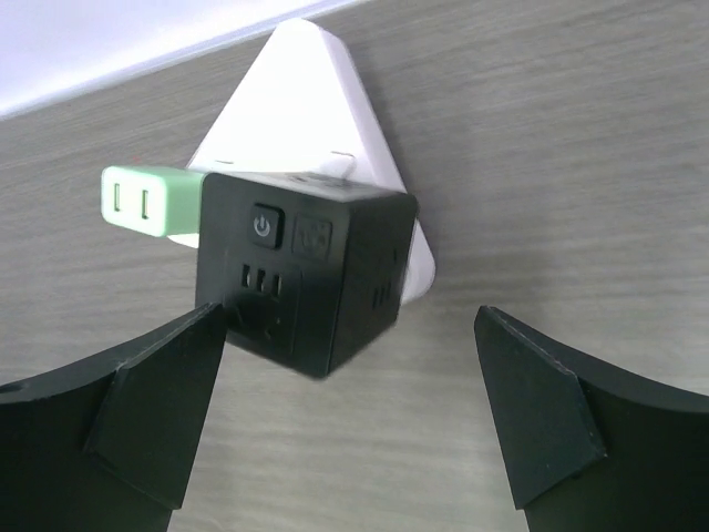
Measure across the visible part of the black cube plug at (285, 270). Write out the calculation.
True size ≈ 7.7 cm
Endpoints: (198, 254), (402, 292)
Size in the image = √((402 - 198)² + (292 - 254)²) = 208 px
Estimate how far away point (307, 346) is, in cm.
13.3
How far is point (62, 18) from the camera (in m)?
0.26
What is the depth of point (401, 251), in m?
0.17
